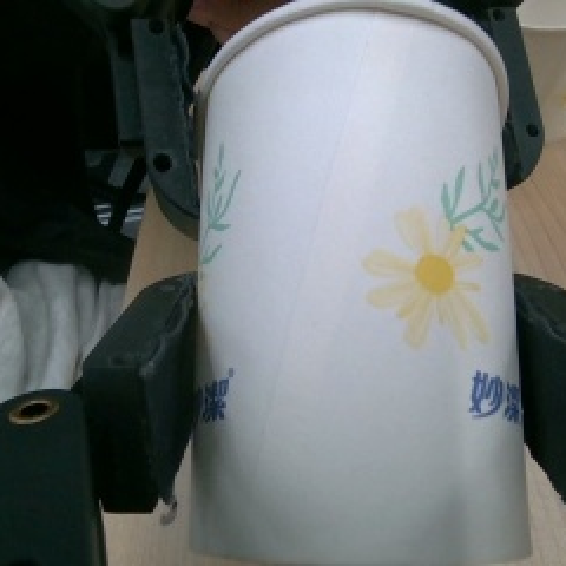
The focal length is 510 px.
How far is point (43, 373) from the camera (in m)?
0.262
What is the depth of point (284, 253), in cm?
7.8
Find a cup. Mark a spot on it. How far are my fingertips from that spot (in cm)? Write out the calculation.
Where the fingertips would meet: at (346, 312), depth: about 11.2 cm
Cup: at (359, 465), depth: about 6.8 cm
Forward = object depth - fingertip depth = 6.8 - 11.2 = -4.4 cm
Right of the fingertips: about -0.2 cm
Down from the fingertips: about 1.8 cm
Distance = sqrt(forward^2 + right^2 + down^2) = sqrt((-4.4)^2 + (-0.2)^2 + 1.8^2) = 4.8 cm
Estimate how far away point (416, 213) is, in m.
0.077
